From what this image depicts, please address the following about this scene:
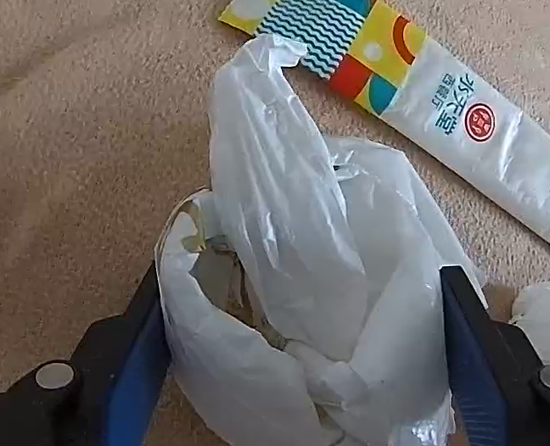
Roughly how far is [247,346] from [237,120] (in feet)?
0.144

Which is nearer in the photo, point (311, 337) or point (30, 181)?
point (311, 337)

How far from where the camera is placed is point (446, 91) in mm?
177

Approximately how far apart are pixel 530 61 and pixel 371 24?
0.120m

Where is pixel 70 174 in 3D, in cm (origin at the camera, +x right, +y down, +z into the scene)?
(-5.5, -1.2, 13.3)

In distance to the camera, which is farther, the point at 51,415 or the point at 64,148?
the point at 64,148

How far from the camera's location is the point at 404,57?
0.173m

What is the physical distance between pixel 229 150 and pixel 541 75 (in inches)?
8.26

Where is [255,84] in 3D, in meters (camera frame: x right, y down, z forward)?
(-0.004, -0.029, 0.106)

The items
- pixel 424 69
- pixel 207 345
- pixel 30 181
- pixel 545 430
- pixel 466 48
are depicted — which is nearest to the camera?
pixel 545 430

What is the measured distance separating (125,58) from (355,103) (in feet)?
0.265

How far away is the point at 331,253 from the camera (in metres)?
0.101

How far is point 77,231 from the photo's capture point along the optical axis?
0.130 metres

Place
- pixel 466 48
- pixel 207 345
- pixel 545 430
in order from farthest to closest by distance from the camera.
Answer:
pixel 466 48
pixel 207 345
pixel 545 430

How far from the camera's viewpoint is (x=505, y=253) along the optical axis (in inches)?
7.54

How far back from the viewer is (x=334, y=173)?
0.106m

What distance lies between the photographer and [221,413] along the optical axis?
103 millimetres

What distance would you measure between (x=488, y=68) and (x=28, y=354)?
0.709 ft

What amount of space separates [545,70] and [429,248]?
0.194 metres

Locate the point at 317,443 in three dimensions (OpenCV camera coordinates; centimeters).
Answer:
(0.8, 4.5, 10.0)

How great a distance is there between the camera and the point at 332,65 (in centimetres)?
16.8

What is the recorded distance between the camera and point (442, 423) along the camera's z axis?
0.346 ft

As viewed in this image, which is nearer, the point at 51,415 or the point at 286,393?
the point at 51,415
